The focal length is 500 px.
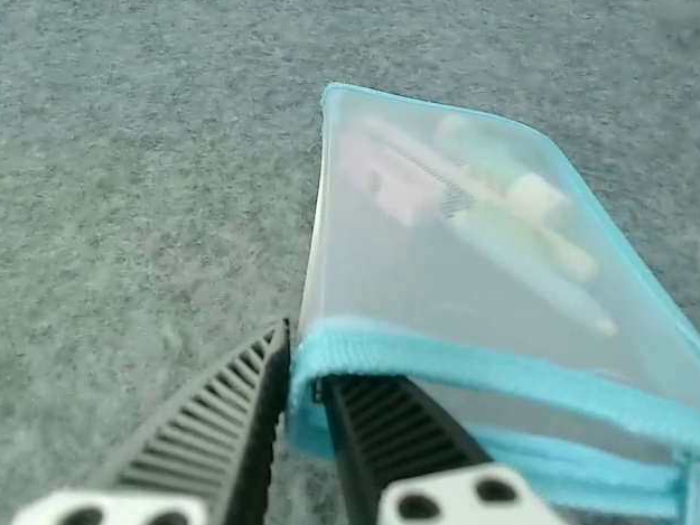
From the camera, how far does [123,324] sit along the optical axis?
20.3cm

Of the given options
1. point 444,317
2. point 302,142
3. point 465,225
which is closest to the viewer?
point 444,317

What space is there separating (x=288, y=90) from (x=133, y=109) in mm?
83

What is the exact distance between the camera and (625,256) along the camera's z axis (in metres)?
0.22

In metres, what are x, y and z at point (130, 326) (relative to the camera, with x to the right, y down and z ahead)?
(-0.088, 0.026, 0.203)

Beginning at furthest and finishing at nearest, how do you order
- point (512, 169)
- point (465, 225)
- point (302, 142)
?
1. point (302, 142)
2. point (512, 169)
3. point (465, 225)

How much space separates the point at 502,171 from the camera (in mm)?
242

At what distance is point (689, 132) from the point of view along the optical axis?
28.9cm

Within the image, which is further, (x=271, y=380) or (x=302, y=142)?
(x=302, y=142)

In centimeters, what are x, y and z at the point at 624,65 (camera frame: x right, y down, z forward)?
(17.2, -12.4, 31.8)

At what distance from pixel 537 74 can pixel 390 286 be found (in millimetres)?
191

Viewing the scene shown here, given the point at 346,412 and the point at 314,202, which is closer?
the point at 346,412

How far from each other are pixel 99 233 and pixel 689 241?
0.912ft

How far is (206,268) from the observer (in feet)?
0.72

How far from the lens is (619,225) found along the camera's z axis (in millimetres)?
250

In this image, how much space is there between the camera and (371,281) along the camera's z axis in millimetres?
202

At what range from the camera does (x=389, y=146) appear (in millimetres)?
246

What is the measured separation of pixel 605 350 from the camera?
0.646 feet

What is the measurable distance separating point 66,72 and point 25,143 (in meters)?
0.06

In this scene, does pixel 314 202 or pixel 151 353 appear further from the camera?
pixel 314 202

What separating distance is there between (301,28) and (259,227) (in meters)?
0.15

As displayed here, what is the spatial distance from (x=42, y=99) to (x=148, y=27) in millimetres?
79

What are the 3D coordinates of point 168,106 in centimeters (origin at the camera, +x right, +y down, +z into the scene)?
(-9.7, -8.3, 27.2)
